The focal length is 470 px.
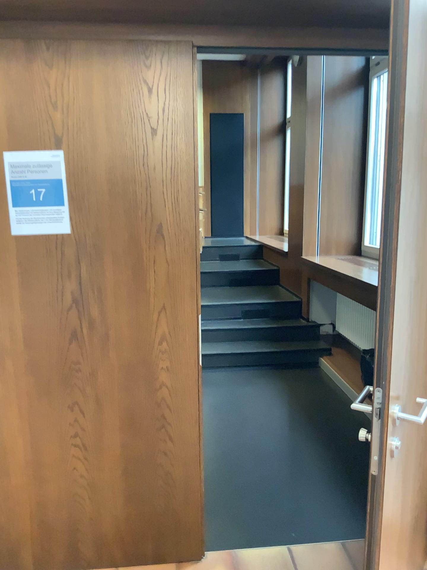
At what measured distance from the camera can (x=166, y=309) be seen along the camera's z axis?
6.13 feet

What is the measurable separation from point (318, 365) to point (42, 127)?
3.35 m

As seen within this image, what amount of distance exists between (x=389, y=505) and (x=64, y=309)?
130cm

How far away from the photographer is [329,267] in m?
4.19

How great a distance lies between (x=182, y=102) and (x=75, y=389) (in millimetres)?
1177

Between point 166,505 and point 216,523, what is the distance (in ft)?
1.31

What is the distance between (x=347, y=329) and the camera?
15.2ft

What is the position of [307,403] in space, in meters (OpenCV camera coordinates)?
(0.73, 0.96, 3.66)

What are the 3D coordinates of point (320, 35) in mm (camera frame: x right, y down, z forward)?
(403, -908, 1773)

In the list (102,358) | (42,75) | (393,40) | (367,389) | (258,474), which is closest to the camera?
(393,40)

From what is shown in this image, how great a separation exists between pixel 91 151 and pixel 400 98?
1.12 metres

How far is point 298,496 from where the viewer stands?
2.49 metres

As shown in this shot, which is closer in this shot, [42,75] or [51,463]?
[42,75]

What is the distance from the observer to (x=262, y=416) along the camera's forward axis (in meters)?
3.44

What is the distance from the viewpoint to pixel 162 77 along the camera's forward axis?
1729mm

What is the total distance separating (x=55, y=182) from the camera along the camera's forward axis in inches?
68.7

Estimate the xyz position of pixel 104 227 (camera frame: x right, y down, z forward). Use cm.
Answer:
(-41, -20, 180)

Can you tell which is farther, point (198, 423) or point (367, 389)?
point (198, 423)

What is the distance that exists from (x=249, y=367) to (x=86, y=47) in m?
3.22

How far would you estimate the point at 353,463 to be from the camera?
282cm

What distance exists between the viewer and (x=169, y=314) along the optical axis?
1.87 metres

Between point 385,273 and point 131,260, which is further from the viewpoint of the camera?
point 131,260

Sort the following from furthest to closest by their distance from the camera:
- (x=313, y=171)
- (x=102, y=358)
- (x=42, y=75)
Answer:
1. (x=313, y=171)
2. (x=102, y=358)
3. (x=42, y=75)
